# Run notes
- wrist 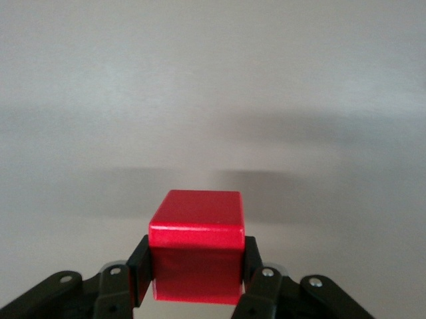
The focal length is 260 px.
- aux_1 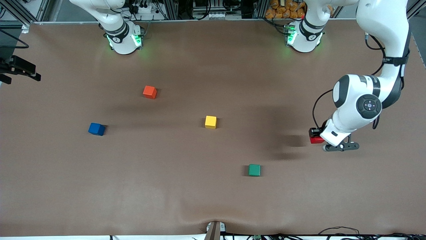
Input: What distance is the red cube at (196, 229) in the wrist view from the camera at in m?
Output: approx. 0.133m
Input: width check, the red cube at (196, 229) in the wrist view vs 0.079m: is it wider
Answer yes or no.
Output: no
